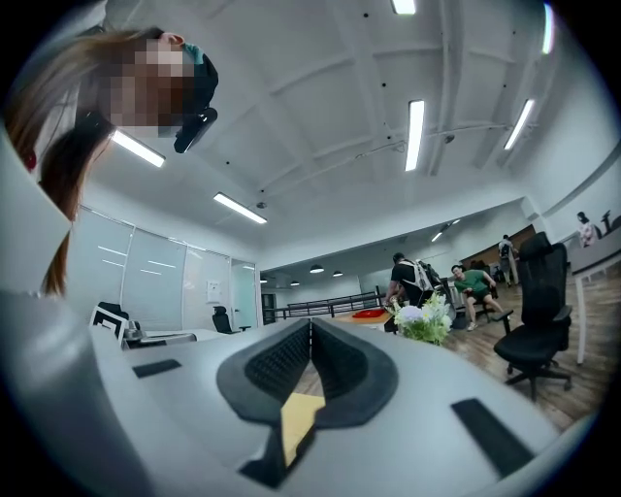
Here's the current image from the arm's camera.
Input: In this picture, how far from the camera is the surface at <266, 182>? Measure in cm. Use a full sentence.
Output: From where the picture was taken, the surface at <266, 182> is about 304.8 cm away.
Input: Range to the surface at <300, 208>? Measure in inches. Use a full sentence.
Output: The surface at <300, 208> lies at roughly 164.7 in from the camera.
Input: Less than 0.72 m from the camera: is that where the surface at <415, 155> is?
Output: no
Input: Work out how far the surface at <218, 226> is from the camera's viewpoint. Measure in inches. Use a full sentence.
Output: From the lens, the surface at <218, 226> is about 129.3 in away.
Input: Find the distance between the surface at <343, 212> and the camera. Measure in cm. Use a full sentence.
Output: From the viewpoint of this photo, the surface at <343, 212> is 359.5 cm away.
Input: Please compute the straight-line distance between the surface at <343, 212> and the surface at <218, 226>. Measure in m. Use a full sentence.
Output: Going straight from the surface at <343, 212> to the surface at <218, 226> covers 3.168 m.
